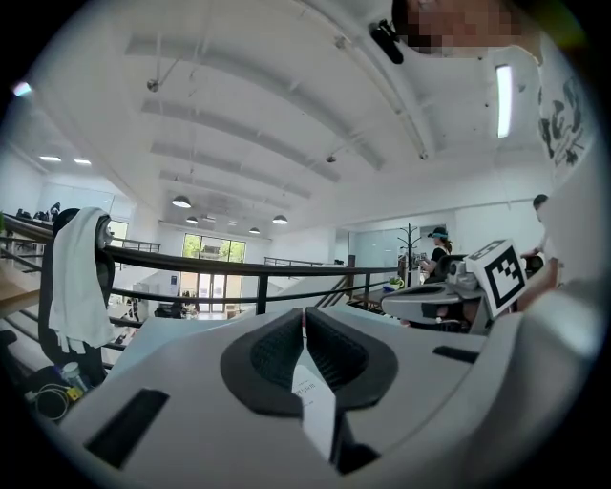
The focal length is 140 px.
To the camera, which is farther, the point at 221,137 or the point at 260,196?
the point at 260,196

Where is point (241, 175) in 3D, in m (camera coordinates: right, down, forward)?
(-2.035, -2.096, 4.116)

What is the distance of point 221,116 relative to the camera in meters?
2.266

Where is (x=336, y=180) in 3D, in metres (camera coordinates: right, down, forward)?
(1.067, -2.094, 4.642)

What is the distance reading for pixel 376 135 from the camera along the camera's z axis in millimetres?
2559

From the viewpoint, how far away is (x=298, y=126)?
268.3 cm

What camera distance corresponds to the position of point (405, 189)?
314.4 centimetres

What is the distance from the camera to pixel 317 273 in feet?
3.831

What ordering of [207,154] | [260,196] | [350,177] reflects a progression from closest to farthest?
[207,154] < [350,177] < [260,196]

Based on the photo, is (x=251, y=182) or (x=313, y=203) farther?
(x=313, y=203)

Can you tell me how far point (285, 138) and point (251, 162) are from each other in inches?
55.56

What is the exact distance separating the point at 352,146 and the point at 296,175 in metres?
2.142

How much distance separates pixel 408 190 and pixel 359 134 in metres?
1.830

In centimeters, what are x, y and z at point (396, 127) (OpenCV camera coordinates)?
(187.3, -233.5, 219.3)

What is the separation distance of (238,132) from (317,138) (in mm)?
1862

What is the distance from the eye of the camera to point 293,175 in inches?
179.67

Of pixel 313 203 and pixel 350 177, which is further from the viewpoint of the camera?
pixel 313 203

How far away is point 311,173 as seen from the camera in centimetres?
433.7

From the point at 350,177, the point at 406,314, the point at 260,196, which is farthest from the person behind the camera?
the point at 260,196

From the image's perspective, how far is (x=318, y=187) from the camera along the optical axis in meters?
5.202

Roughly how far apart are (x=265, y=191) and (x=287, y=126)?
2950 mm

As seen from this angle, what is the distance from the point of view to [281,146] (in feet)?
10.928

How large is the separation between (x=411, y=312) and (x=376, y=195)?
170.61 inches
